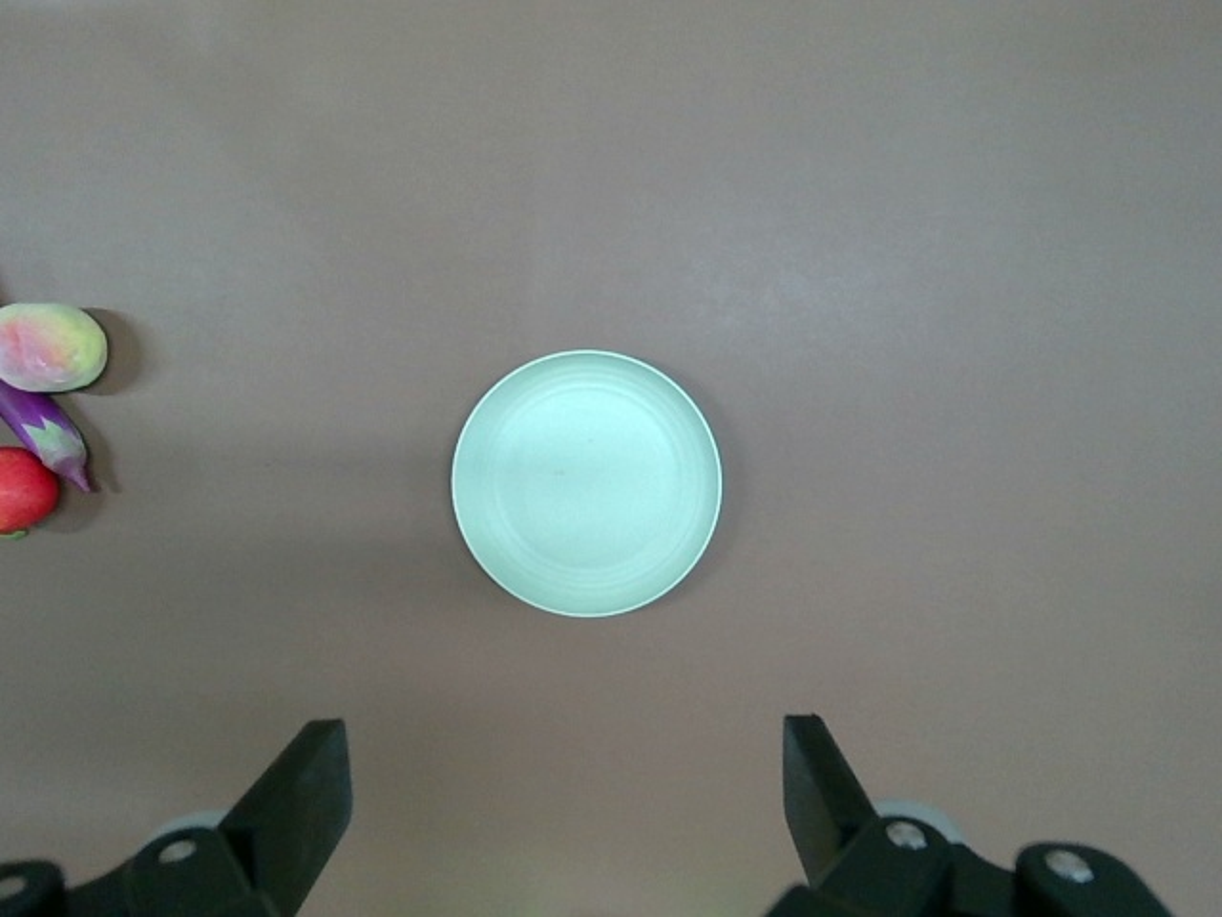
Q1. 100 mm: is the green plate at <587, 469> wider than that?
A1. yes

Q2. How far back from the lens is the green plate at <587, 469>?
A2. 0.629 m

